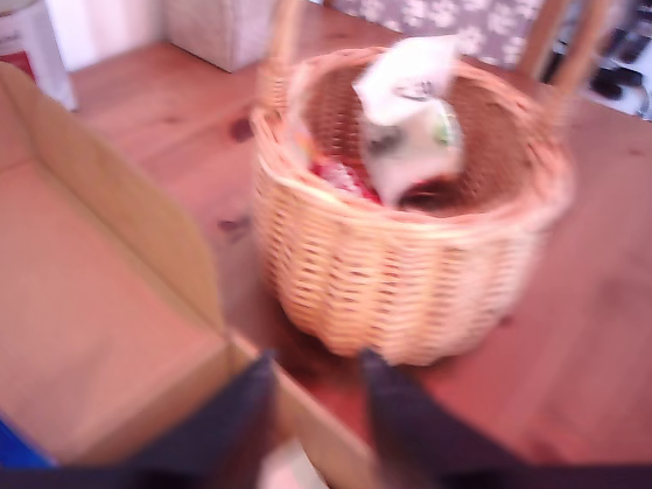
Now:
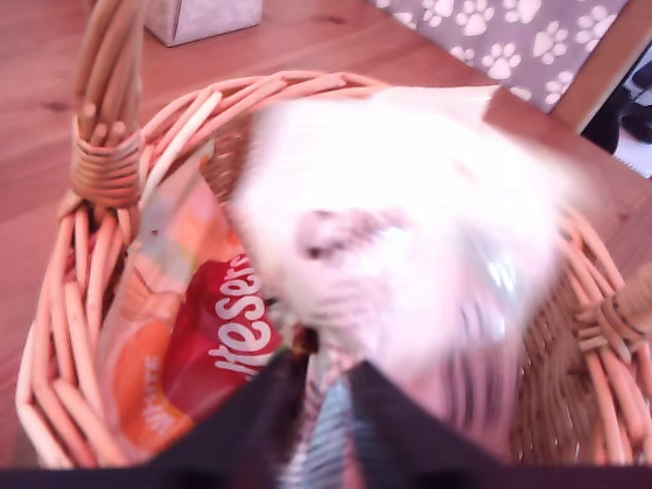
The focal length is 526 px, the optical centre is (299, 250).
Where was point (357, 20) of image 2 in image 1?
[356, 33]
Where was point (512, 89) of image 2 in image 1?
[480, 58]
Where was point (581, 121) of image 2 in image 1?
[534, 70]
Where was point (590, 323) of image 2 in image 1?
[524, 133]
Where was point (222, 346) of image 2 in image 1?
hidden
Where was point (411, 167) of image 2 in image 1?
[418, 71]
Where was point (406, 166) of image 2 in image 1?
[416, 70]
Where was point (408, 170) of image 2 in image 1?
[417, 72]
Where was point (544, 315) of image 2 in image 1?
[505, 142]
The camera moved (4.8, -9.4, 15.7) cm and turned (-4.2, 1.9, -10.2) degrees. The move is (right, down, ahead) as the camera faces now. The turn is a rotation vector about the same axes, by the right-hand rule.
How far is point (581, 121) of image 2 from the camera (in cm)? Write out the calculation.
Match in image 1: (534, 70)
Lens distortion: small
Without the rotation = (534, 70) rotated by (4.2, -1.9, 10.2) degrees = (551, 73)
Parallax in y = 73 - 121 = -48 px
Pixels from centre = 73 - 250 = -177 px
Depth = (focal length × move down - pixels from centre × move ahead) / parallax = (526 × (-9.4) - (-177) × 15.7) / (-48) = (-4944.4 - (-2778.9)) / (-48) = -2165.5 / (-48) = 45.1 cm
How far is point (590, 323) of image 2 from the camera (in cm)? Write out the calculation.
Match in image 1: (524, 133)
Lens distortion: small
Without the rotation = (524, 133) rotated by (4.2, -1.9, 10.2) degrees = (528, 135)
Parallax in y = 135 - 323 = -188 px
Pixels from centre = 135 - 250 = -115 px
Depth = (focal length × move down - pixels from centre × move ahead) / parallax = (526 × (-9.4) - (-115) × 15.7) / (-188) = (-4944.4 - (-1805.5)) / (-188) = -3138.9 / (-188) = 16.7 cm
